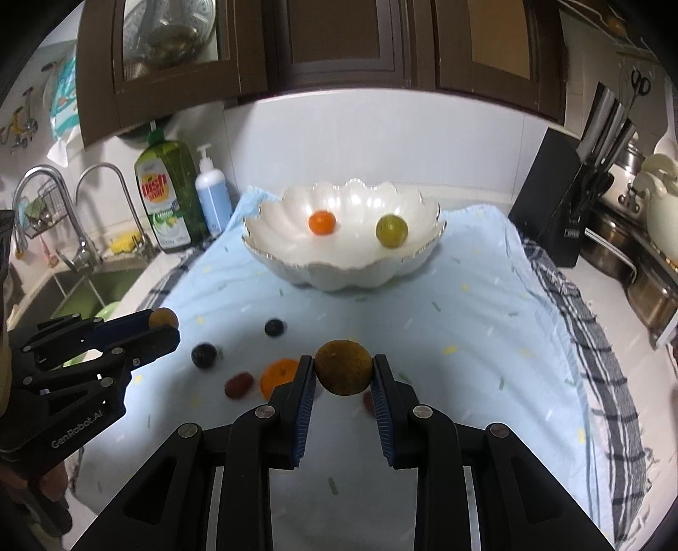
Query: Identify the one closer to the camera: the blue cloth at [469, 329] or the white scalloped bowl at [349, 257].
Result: the blue cloth
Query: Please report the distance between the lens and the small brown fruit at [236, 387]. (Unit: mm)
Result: 215mm
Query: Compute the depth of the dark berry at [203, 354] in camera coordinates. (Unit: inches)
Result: 9in
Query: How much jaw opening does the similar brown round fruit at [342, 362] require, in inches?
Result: 1in
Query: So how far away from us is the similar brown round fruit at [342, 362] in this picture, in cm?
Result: 11cm
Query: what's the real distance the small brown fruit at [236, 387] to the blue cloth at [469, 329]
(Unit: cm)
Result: 25cm
